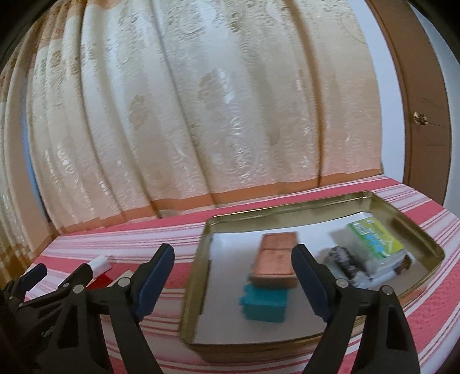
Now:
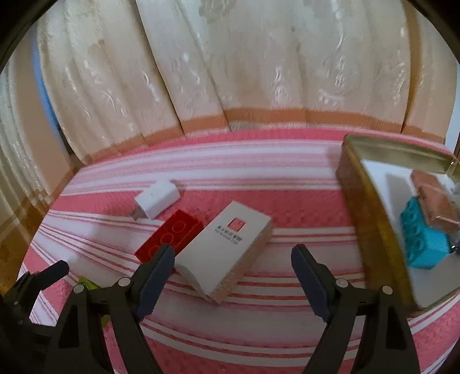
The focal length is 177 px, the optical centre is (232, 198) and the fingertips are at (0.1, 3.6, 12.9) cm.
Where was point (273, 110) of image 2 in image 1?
[184, 199]
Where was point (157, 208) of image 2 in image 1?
[95, 274]
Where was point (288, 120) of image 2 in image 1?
[197, 206]
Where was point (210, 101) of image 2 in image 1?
[139, 196]
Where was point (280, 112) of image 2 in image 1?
[189, 200]
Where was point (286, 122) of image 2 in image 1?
[196, 207]
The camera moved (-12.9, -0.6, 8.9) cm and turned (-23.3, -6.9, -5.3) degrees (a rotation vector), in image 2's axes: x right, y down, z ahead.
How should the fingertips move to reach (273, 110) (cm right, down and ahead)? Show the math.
In image 1: (184, 199)
Lens distortion: too large to triangulate
Estimated depth ≈ 28.8 cm
Right of the camera ≈ 7.5 cm
Down from the camera ≈ -16.0 cm
From the fingertips = (right, down, depth) − fingertips = (7.5, -16.0, 28.8) − (0.1, 3.6, 12.9) = (7.4, -19.6, 15.9) cm
Between the fingers? no
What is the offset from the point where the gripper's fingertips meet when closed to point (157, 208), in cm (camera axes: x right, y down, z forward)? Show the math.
In image 1: (95, 274)
Lens distortion: too large to triangulate
Estimated depth ≈ 18.6 cm
Right of the camera ≈ -8.3 cm
Down from the camera ≈ 1.2 cm
From the fingertips = (right, down, depth) − fingertips = (-8.3, 1.2, 18.6) − (0.1, 3.6, 12.9) = (-8.4, -2.4, 5.7) cm
Between the fingers? no
